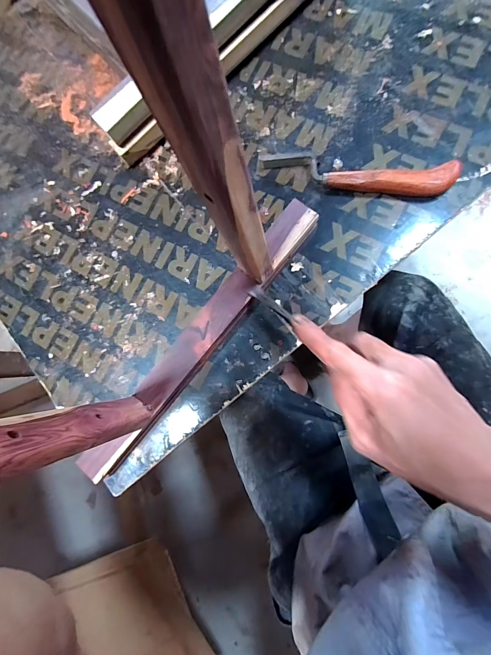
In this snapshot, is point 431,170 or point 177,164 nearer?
point 431,170

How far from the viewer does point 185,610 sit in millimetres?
813

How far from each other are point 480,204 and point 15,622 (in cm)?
122.4

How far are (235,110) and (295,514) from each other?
0.504 meters

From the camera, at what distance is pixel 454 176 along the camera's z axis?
299 millimetres

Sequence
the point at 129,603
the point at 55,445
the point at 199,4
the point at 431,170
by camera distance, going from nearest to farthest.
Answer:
the point at 199,4 < the point at 55,445 < the point at 431,170 < the point at 129,603

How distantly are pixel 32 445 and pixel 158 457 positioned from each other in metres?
0.175

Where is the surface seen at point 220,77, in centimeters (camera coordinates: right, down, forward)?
(-0.8, -7.8, 9.9)

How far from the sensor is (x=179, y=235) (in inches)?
13.69

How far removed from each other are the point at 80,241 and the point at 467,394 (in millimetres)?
509

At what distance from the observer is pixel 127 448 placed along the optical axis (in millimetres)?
307

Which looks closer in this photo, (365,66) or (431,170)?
(431,170)

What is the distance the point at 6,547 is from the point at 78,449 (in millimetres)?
1292

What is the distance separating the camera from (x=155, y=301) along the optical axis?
34.5 cm

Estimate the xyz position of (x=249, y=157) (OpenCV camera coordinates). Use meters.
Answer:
(0.005, -0.185, 0.348)

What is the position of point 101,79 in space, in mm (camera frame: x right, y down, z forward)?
(-173, -297, 384)

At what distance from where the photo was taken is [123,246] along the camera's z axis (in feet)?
1.174

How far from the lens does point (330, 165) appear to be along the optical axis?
0.333m

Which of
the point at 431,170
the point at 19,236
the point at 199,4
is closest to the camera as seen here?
the point at 199,4

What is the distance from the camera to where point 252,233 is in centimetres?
20.0

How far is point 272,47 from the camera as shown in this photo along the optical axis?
0.357 metres

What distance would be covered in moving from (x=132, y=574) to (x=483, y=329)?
116.6 cm

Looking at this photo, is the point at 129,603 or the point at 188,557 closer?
the point at 129,603
